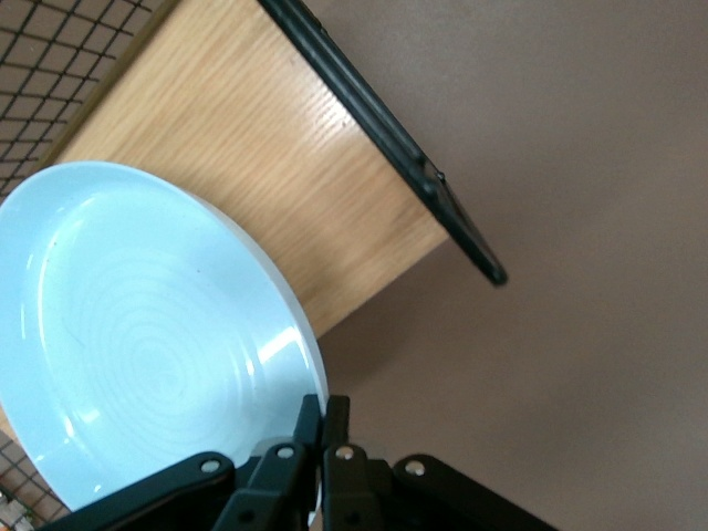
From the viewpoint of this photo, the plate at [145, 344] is 19.6cm away.
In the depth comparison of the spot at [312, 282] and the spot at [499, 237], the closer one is the spot at [312, 282].
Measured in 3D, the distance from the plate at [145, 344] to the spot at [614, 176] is 33.2cm.
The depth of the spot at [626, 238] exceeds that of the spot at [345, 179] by 14.0cm.
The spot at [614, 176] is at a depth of 31.8cm.
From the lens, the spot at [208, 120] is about 18.9cm away.
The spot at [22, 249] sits 18.6cm from the camera.
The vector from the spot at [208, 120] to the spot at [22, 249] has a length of 9.9cm.
